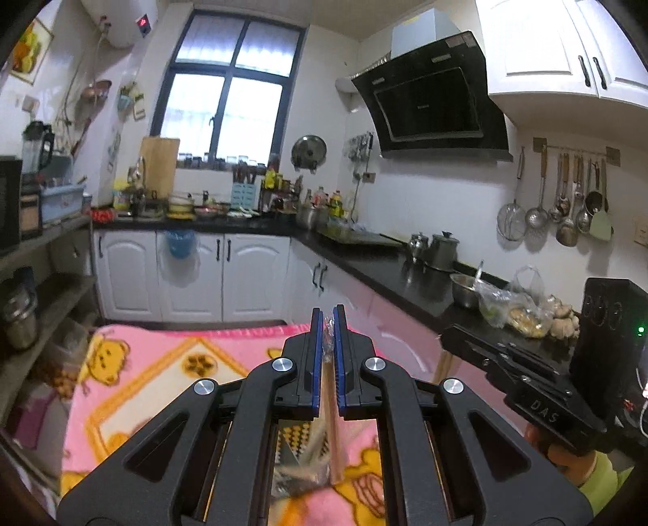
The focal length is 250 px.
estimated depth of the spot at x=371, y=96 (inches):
49.7
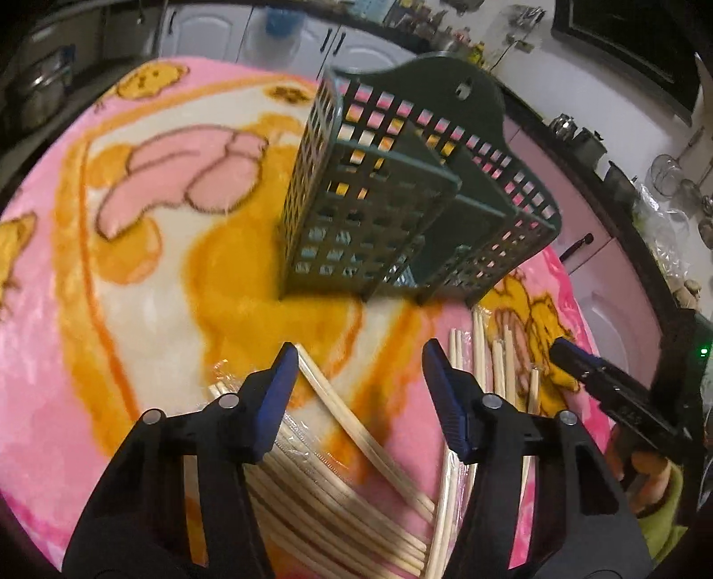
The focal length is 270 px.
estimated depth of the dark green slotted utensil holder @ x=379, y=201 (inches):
4.6
